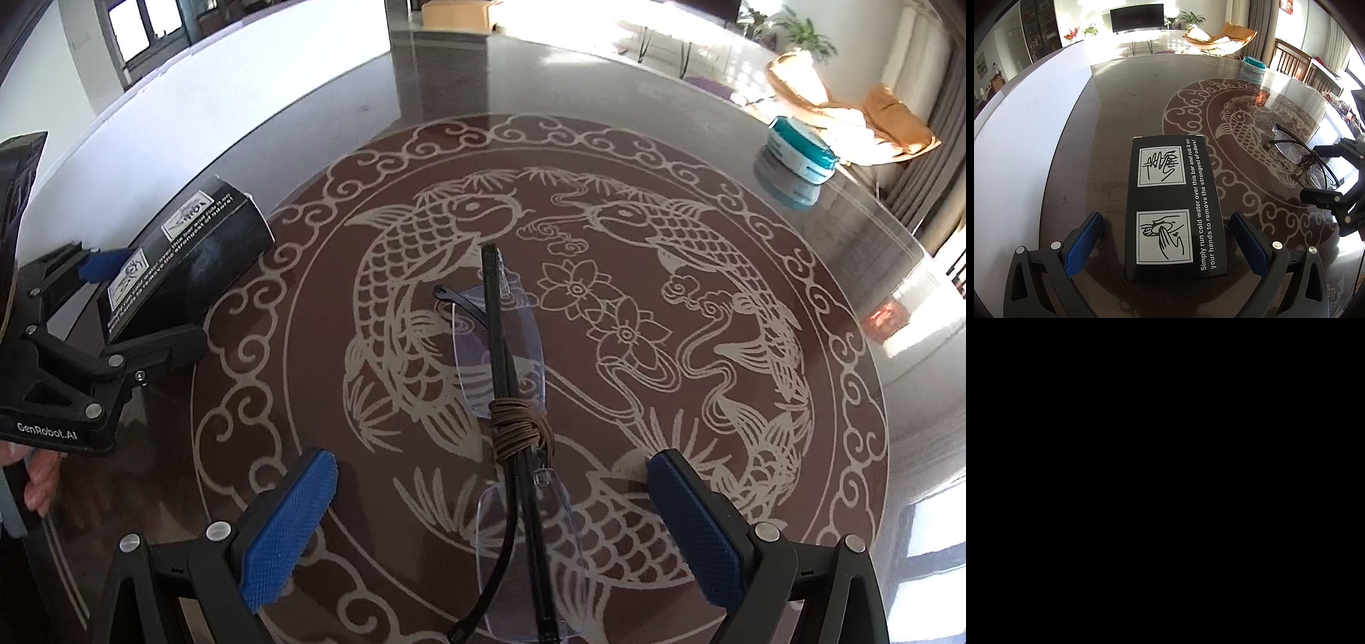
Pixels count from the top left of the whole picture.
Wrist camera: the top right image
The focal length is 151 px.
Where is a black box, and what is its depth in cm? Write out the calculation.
Location: (1173, 203)
Endpoints: (1126, 210), (1220, 205)
Size in pixels = sqrt((1220 - 1126)^2 + (210 - 205)^2) = 94 px
Actual size ≈ 5.9 cm
Distance = focal length * actual size / size in pixels = 151 * 5.9 / 94 = 9.5 cm
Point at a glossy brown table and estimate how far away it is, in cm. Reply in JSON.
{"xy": [1132, 98], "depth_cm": 20.1}
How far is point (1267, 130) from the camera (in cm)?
16.7
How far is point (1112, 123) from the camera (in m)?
0.170
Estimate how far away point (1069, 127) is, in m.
0.172
